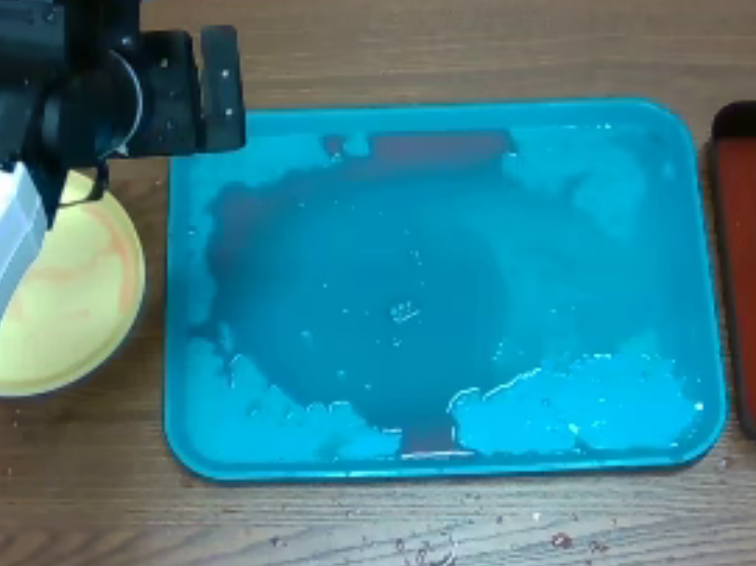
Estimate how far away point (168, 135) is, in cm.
69.5
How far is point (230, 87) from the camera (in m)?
0.704
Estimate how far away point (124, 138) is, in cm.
66.9
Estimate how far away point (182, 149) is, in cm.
69.5
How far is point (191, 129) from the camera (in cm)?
69.2
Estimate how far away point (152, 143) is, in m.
0.698
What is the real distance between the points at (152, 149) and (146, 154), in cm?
0.5
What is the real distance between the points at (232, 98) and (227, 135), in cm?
2.0
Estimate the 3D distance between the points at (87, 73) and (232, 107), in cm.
11.1
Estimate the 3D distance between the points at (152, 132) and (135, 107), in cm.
3.1
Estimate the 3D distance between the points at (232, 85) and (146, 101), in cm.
5.1
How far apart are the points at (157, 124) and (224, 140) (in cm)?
3.9
